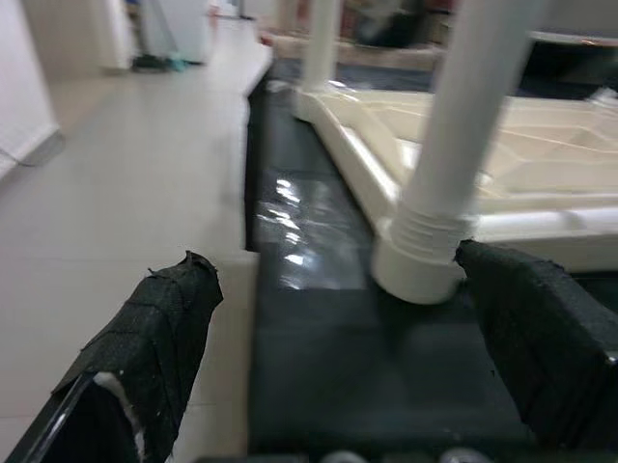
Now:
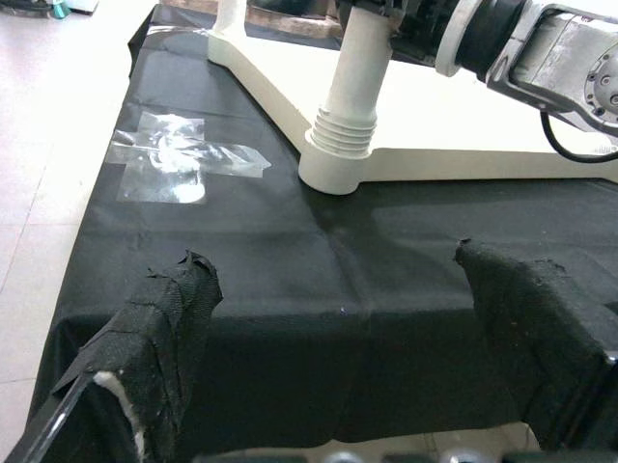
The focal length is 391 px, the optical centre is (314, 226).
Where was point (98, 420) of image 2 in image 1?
on the gripper
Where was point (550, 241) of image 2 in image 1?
out of view
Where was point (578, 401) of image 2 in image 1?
on the gripper
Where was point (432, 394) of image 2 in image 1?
out of view
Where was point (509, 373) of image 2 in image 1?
on the gripper
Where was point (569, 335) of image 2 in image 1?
on the gripper
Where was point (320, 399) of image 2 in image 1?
out of view
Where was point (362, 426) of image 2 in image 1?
out of view
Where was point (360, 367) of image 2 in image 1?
out of view
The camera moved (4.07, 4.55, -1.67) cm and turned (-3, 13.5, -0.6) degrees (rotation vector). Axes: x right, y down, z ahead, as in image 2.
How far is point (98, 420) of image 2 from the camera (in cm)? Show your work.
Match in image 1: it moves with the camera, so can't triangulate
Depth ≈ 5.9 cm
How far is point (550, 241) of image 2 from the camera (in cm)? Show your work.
Match in image 1: out of view, so can't triangulate
Depth ≈ 34.4 cm
